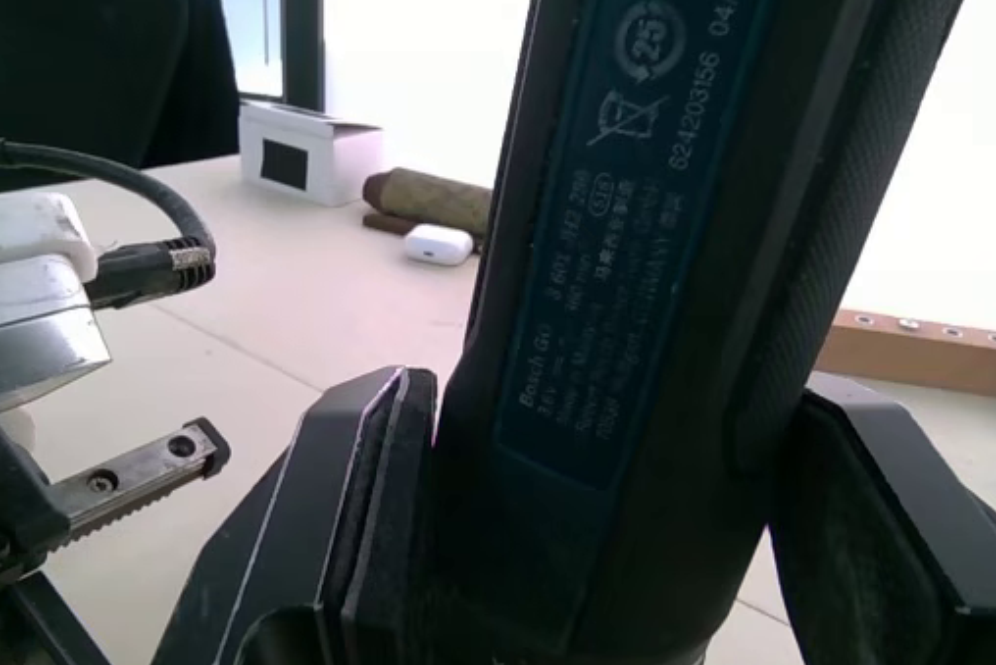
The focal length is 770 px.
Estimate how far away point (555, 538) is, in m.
0.077
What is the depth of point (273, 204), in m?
0.684
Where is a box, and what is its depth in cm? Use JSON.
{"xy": [306, 153], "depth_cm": 70.2}
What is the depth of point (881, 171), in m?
0.063
